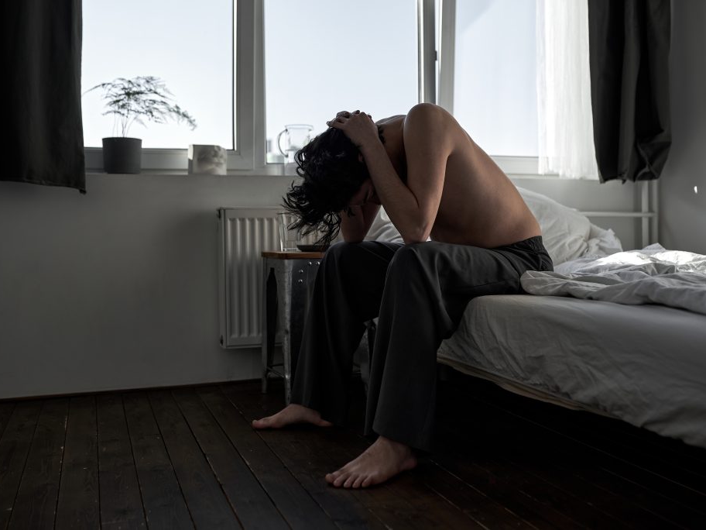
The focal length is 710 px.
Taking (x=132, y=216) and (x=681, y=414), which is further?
(x=132, y=216)

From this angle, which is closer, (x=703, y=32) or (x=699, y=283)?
(x=699, y=283)

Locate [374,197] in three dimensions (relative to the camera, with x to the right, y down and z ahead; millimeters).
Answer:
(56, -178, 1867)

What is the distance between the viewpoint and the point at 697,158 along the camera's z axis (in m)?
2.95

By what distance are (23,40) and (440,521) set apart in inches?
77.3

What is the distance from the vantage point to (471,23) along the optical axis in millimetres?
3035

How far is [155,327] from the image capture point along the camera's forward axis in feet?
8.45

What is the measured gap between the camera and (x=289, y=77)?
283 centimetres

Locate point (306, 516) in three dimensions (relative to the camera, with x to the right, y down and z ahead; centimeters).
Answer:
(-9, 47, 133)

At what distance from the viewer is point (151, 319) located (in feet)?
8.43

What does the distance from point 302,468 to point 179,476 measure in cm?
27

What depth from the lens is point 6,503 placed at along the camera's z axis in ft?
4.69

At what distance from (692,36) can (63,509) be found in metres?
2.88

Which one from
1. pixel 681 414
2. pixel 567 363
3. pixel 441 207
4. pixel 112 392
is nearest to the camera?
pixel 681 414

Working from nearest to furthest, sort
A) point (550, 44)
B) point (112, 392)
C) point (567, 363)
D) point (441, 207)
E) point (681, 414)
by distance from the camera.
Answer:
point (681, 414), point (567, 363), point (441, 207), point (112, 392), point (550, 44)

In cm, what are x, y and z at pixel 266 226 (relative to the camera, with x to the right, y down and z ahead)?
(-32, -14, 264)

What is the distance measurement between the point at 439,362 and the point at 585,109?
1540mm

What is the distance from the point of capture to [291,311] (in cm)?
231

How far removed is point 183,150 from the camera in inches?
107

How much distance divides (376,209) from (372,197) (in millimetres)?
215

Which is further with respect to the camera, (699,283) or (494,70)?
(494,70)

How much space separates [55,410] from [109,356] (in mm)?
299

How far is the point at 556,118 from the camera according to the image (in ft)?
9.83
